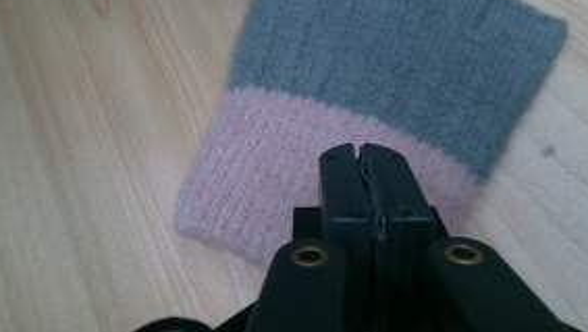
Question: What's the depth of the point at (520,100) in this frame?
Answer: about 14.0 cm

Question: Which is the far one, the point at (549,90) or the point at (395,283)?
Answer: the point at (549,90)

Question: Distance of the point at (3,235) from the lens?
Answer: about 16.6 cm

Question: Please determine how far apart the point at (549,90) and the point at (395,283) are.
Answer: about 10.3 cm

Question: camera to the point at (77,239) distance pls
Answer: about 15.9 cm

Question: is the point at (464,125) closer than 9.1 cm to the camera
Answer: no

